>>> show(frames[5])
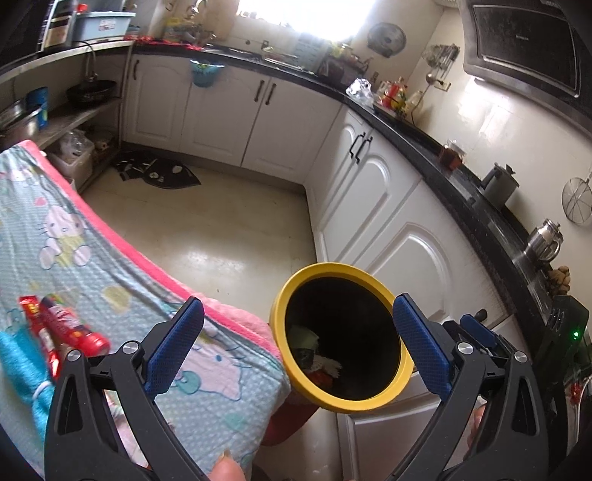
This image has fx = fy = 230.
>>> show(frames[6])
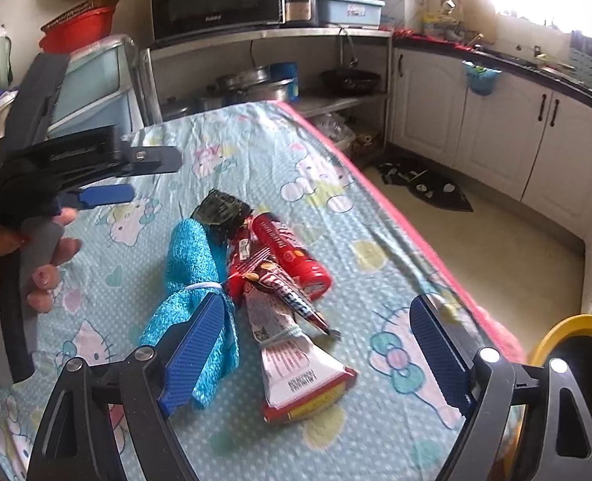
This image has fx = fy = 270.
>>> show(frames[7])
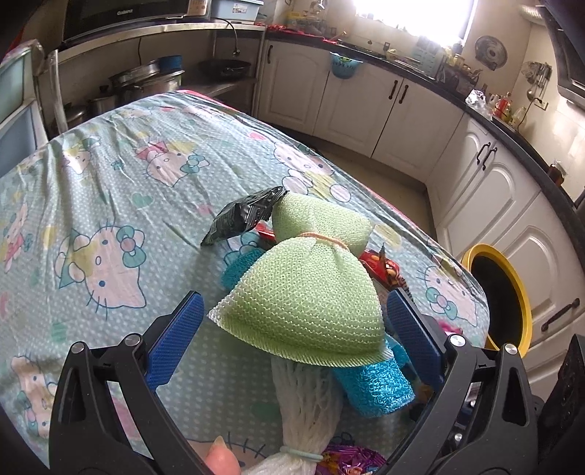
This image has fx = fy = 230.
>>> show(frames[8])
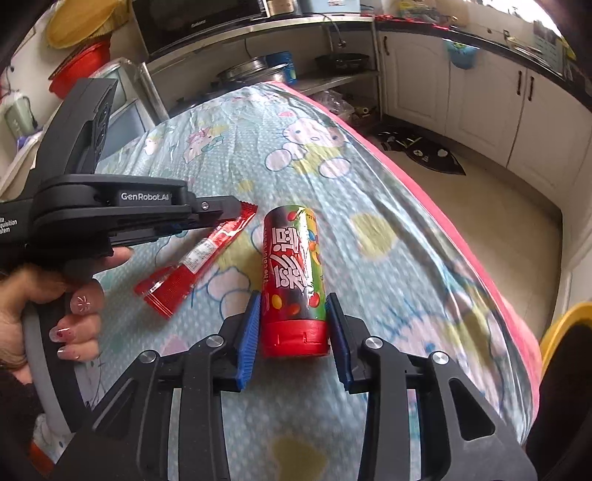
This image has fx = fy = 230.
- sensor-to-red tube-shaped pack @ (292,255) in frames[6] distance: 0.212 metres
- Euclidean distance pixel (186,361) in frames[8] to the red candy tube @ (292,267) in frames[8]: 0.070 metres
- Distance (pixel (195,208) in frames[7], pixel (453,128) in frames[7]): 1.440 metres
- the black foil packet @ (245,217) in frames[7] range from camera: 0.147 metres
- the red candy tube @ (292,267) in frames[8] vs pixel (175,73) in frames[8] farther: pixel (175,73) in frames[8]
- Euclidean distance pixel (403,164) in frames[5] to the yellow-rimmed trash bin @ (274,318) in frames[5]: 0.547 metres
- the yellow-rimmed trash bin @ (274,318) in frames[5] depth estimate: 0.312 metres
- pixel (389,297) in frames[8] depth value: 0.120 metres
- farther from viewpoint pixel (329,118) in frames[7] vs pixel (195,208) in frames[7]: pixel (329,118) in frames[7]
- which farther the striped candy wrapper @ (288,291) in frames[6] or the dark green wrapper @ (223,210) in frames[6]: the dark green wrapper
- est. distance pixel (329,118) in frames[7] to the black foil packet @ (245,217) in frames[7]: 1.350 metres
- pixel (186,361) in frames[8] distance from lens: 0.065 metres
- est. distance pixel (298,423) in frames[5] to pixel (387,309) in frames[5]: 0.346 metres
